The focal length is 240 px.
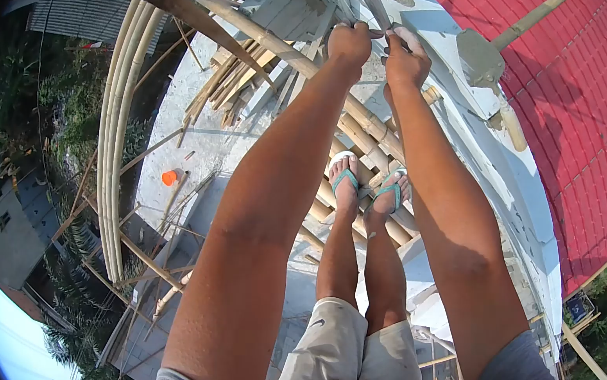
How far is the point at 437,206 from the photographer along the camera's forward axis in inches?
9.59

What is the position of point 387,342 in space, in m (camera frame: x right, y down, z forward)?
(0.174, 0.332, 0.421)

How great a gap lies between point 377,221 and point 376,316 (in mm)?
372

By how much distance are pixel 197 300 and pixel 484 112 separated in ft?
1.74

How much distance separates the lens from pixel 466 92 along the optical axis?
359 mm

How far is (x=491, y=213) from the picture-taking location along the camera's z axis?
21.5 cm

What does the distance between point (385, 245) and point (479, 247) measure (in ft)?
1.68

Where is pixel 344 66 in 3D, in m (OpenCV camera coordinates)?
(0.051, -0.163, 0.283)

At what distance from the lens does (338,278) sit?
21.66 inches

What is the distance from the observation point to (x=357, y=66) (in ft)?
0.99

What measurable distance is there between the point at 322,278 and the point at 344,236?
167 millimetres

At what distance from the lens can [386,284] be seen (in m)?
0.56

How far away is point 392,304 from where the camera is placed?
489 millimetres

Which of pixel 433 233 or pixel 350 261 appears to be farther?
pixel 350 261

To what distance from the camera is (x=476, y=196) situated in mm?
227

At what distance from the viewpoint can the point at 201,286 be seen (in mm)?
157

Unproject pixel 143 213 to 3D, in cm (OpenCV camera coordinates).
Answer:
(-286.5, 39.9, 357.7)

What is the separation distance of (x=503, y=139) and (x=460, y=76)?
0.17 meters

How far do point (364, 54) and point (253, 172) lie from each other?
244 millimetres

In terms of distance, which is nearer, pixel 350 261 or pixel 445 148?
pixel 445 148
